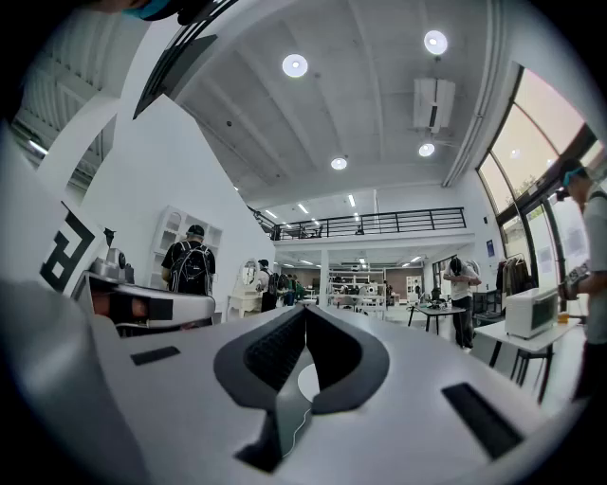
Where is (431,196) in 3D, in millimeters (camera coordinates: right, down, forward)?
(4656, -1542, 4210)

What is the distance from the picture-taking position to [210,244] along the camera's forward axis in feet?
6.737

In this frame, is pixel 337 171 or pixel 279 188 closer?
pixel 337 171

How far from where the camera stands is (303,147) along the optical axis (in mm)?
4984

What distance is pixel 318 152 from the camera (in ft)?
17.185

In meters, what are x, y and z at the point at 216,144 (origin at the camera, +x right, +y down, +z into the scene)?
(-3.822, -4.013, 4.894)

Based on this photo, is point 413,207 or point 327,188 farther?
point 327,188

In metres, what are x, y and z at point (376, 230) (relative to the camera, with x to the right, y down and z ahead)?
(2.559, -0.265, 4.909)

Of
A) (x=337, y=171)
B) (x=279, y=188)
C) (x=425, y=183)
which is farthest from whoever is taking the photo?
(x=279, y=188)

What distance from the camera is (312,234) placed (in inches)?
248.07

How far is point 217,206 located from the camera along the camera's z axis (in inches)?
89.92

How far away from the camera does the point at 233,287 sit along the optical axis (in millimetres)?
2427

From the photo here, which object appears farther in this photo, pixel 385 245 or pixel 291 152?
pixel 291 152

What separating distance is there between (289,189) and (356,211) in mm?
4112

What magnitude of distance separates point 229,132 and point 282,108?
7.850ft

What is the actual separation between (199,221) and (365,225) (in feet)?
16.595

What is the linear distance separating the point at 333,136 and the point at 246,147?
3572 mm

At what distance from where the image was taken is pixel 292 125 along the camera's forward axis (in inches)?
162.88

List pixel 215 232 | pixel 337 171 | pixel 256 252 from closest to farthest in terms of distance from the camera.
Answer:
pixel 215 232, pixel 256 252, pixel 337 171

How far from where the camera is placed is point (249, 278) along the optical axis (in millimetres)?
2986

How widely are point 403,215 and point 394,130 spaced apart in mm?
2954

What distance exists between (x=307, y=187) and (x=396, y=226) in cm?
417.5

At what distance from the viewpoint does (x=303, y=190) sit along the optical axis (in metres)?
6.572
